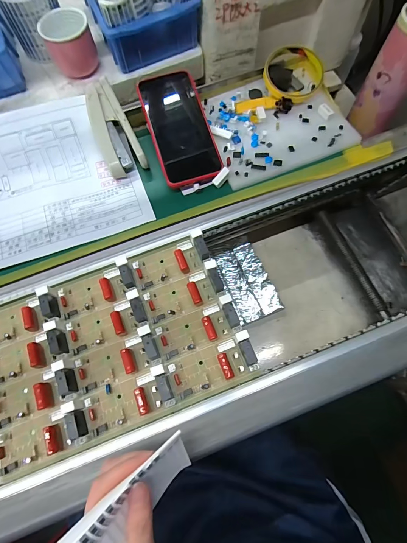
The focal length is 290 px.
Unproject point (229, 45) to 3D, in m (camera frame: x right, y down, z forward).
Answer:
(0.037, -0.318, 0.425)

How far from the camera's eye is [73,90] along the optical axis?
412 mm

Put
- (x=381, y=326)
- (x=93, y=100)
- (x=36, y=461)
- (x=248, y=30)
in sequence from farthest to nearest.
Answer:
1. (x=248, y=30)
2. (x=93, y=100)
3. (x=381, y=326)
4. (x=36, y=461)

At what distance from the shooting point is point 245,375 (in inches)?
12.28

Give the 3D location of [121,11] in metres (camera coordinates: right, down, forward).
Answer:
(-0.098, -0.308, 0.357)

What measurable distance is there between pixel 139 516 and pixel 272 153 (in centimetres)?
40.8

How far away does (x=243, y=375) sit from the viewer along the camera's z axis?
0.312 meters

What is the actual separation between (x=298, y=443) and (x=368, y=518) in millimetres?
404

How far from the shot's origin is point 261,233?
49.0 cm

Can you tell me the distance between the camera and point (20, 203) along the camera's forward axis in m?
0.379

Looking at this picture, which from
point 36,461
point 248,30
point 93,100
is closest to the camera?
point 36,461

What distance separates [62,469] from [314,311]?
37.2 centimetres

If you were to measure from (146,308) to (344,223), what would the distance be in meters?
0.365

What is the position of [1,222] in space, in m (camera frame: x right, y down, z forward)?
(-0.258, -0.062, 0.371)

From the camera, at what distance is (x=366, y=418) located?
0.706m

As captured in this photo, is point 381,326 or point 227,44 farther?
point 227,44

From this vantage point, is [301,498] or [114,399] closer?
[114,399]

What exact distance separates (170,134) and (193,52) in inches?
4.45

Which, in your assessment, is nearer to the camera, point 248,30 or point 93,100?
point 93,100

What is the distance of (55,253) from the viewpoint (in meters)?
0.356

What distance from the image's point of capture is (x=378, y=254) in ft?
1.543

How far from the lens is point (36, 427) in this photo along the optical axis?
29.8 cm

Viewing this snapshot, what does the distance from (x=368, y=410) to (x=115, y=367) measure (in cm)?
67.6
